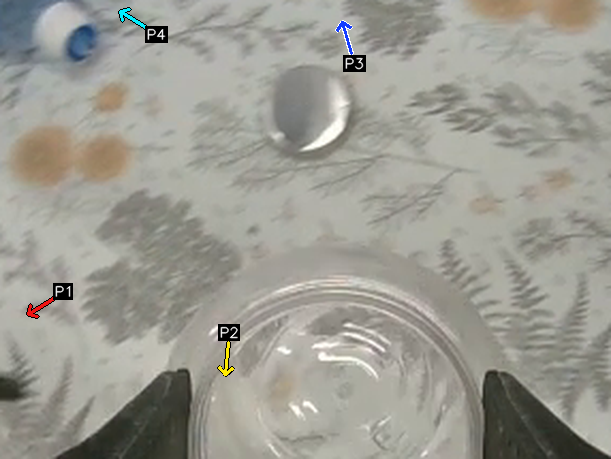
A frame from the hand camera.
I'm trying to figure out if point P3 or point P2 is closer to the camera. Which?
Point P2
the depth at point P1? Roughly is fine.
Roughly 0.49 m
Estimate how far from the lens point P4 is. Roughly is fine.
Roughly 0.54 m
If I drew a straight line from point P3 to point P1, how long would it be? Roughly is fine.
Roughly 0.25 m
